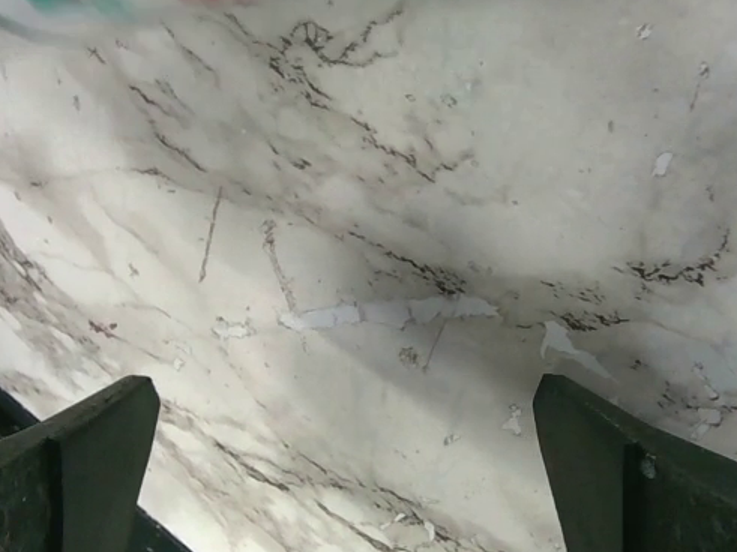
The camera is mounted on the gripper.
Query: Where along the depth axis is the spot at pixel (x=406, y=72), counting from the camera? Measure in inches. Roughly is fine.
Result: roughly 5 inches
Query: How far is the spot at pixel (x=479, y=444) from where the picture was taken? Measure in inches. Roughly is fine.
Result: roughly 7 inches
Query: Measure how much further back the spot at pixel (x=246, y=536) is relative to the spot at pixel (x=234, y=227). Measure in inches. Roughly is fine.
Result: roughly 2 inches
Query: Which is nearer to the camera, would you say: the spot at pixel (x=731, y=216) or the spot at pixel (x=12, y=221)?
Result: the spot at pixel (x=731, y=216)
